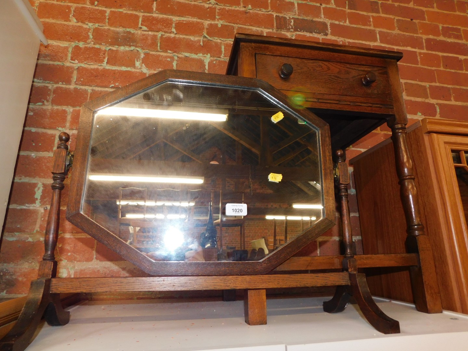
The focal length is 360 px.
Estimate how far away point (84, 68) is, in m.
1.29
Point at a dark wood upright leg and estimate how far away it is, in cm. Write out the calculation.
Location: (415, 228)
Edges: (394, 122), (431, 312)
Size in the image = √((431 − 394)² + (312 − 122)²) = 194 px
True size ≈ 50.2 cm
Depth = focal length × true size ÷ size in the image = 360 × 50.2 ÷ 194 = 93.2 cm
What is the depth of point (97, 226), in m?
0.76
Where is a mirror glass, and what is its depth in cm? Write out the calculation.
Location: (202, 173)
Edges: (88, 165), (320, 178)
Size in the image = √((320 − 88)² + (178 − 165)²) = 232 px
True size ≈ 55.7 cm
Depth = focal length × true size ÷ size in the image = 360 × 55.7 ÷ 232 = 86.4 cm
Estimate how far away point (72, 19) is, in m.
1.33
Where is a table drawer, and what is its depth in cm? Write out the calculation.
Location: (326, 81)
Edges: (255, 68), (390, 92)
Size in the image = √((390 − 255)² + (92 − 68)²) = 137 px
True size ≈ 36.9 cm
Depth = focal length × true size ÷ size in the image = 360 × 36.9 ÷ 137 = 97.0 cm
